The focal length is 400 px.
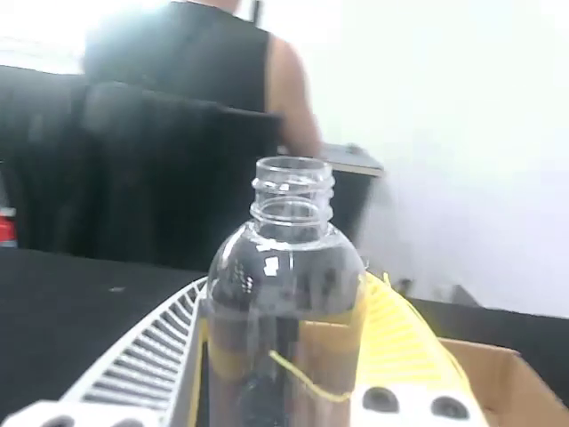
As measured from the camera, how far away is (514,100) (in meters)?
1.285

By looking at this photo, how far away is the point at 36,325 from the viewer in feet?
1.025

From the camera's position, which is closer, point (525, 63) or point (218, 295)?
point (218, 295)

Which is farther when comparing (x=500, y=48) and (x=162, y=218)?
(x=500, y=48)

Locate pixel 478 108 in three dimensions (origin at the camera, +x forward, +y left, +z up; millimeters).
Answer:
(1463, -739, 356)

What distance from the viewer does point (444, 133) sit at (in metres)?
1.617

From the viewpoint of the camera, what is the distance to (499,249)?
4.275 ft

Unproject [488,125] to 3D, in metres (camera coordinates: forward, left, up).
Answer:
(1.404, -0.743, 0.284)

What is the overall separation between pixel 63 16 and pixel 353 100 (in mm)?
1374

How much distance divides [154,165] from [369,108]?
143.1cm

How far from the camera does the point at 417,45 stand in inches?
65.86

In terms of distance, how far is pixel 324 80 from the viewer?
1.874m

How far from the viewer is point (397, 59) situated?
5.671 feet

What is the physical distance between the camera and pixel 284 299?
9.5 centimetres

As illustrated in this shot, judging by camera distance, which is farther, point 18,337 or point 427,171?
point 427,171

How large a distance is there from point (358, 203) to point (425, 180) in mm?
290

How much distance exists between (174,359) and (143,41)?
0.651 meters

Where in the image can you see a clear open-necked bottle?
(284, 303)
